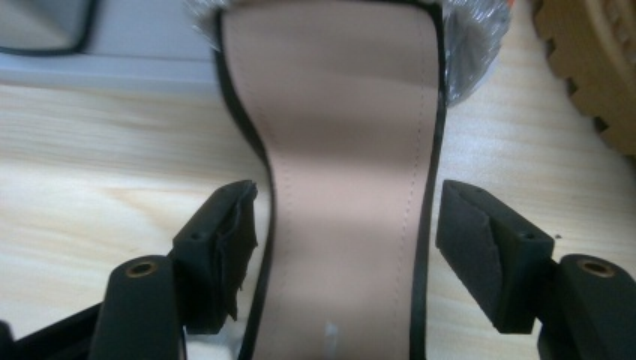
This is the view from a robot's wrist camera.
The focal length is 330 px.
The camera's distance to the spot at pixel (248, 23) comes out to 11.3 cm.
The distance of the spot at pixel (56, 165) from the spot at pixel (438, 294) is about 17.5 cm.
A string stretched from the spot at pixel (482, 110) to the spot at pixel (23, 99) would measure 20.4 cm.
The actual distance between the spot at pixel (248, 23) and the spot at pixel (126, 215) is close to 9.6 cm.
